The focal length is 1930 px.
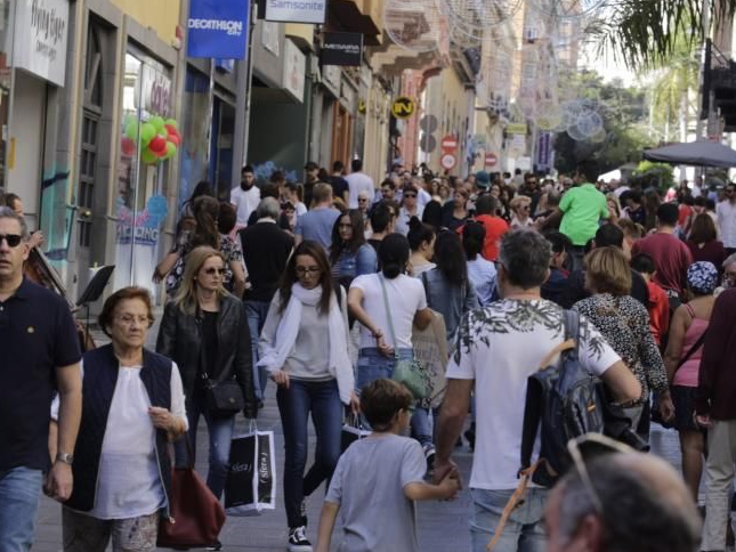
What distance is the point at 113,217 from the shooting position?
23.1m

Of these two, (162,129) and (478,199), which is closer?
(478,199)

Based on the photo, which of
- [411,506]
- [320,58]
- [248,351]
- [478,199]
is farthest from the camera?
[320,58]

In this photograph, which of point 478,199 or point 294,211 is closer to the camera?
point 478,199

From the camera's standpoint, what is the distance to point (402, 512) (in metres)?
7.20

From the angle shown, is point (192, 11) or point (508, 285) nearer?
point (508, 285)

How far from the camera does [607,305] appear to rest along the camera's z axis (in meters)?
10.4

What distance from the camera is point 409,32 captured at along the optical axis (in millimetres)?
45626

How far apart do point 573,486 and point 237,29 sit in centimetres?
2450

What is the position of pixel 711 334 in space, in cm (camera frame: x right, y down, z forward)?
(188, 32, 1058)

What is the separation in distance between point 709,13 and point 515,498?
62.1 feet

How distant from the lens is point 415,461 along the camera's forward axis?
285 inches

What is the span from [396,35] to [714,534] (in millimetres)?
35390

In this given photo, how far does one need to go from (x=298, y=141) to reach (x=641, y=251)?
2442cm

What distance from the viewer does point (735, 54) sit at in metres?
77.5

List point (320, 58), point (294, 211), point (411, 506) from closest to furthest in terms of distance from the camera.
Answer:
point (411, 506), point (294, 211), point (320, 58)

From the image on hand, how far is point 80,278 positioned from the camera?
22.2 m

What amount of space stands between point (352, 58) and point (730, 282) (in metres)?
23.2

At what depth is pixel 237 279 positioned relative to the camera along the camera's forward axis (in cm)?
1459

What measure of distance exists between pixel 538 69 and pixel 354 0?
81.2ft

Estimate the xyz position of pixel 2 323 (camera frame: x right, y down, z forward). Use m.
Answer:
(-1.37, 0.18, 7.25)

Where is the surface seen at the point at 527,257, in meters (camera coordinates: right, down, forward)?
(0.60, -0.07, 7.24)

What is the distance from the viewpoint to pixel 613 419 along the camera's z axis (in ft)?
24.1
